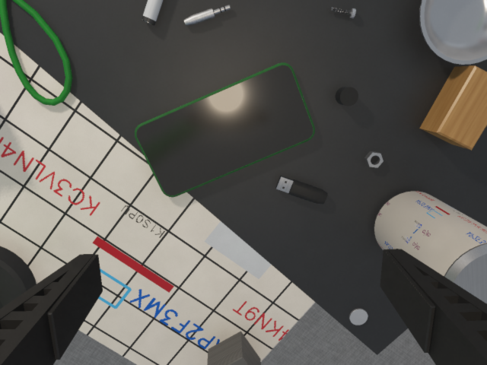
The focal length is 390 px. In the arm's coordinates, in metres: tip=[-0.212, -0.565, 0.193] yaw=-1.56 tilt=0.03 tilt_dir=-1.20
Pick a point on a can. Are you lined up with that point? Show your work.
Can: pixel (436, 238)
Going straight down, the gripper lands at: (231, 146)
Offset right in the image ≈ 0.139 m
Offset up in the image ≈ -0.053 m
Image right, in the arm's axes = (cos(yaw), sin(yaw)) = (cos(-1.56), sin(-1.56)) = (0.011, -1.000)
Image up, in the arm's axes = (-sin(yaw), cos(yaw)) = (1.000, 0.011)
Move = offset right × image right + offset up × image up = 0.139 × (0.011, -1.000) + (-0.053) × (1.000, 0.011) = (-0.051, -0.140) m
Target = tip + move = (-0.212, -0.565) + (-0.051, -0.140) = (-0.263, -0.705) m
Distance to move = √((-0.051)² + (-0.140)²) = 0.149 m
Lined up (within 0.02 m)? 0.149 ≥ 0.02, so no
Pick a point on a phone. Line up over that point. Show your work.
Phone: pixel (226, 130)
Going straight down, the gripper lands at: (231, 146)
Offset right in the image ≈ -0.004 m
Offset up in the image ≈ 0.014 m
Image right, in the arm's axes = (cos(yaw), sin(yaw)) = (cos(-1.56), sin(-1.56)) = (0.011, -1.000)
Image up, in the arm's axes = (-sin(yaw), cos(yaw)) = (1.000, 0.011)
Move = offset right × image right + offset up × image up = -0.004 × (0.011, -1.000) + 0.014 × (1.000, 0.011) = (0.014, 0.004) m
Target = tip + move = (-0.212, -0.565) + (0.014, 0.004) = (-0.198, -0.561) m
Distance to move = √(0.014² + 0.004²) = 0.015 m
Lined up already (within 0.02 m)? 0.015 < 0.02, so yes
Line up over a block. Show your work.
Block: pixel (459, 108)
Going straight down, the gripper lands at: (231, 146)
Offset right in the image ≈ 0.179 m
Offset up in the image ≈ 0.031 m
Image right, in the arm's axes = (cos(yaw), sin(yaw)) = (cos(-1.56), sin(-1.56)) = (0.011, -1.000)
Image up, in the arm's axes = (-sin(yaw), cos(yaw)) = (1.000, 0.011)
Move = offset right × image right + offset up × image up = 0.179 × (0.011, -1.000) + 0.031 × (1.000, 0.011) = (0.033, -0.179) m
Target = tip + move = (-0.212, -0.565) + (0.033, -0.179) = (-0.179, -0.744) m
Distance to move = √(0.033² + (-0.179)²) = 0.182 m
Lined up already (within 0.02 m)? 0.182 ≥ 0.02, so no
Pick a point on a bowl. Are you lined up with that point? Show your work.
Bowl: pixel (455, 29)
Going straight down, the gripper lands at: (231, 146)
Offset right in the image ≈ 0.183 m
Offset up in the image ≈ 0.092 m
Image right, in the arm's axes = (cos(yaw), sin(yaw)) = (cos(-1.56), sin(-1.56)) = (0.011, -1.000)
Image up, in the arm's axes = (-sin(yaw), cos(yaw)) = (1.000, 0.011)
Move = offset right × image right + offset up × image up = 0.183 × (0.011, -1.000) + 0.092 × (1.000, 0.011) = (0.094, -0.182) m
Target = tip + move = (-0.212, -0.565) + (0.094, -0.182) = (-0.118, -0.747) m
Distance to move = √(0.094² + (-0.182)²) = 0.205 m
Lined up (within 0.02 m)? 0.205 ≥ 0.02, so no
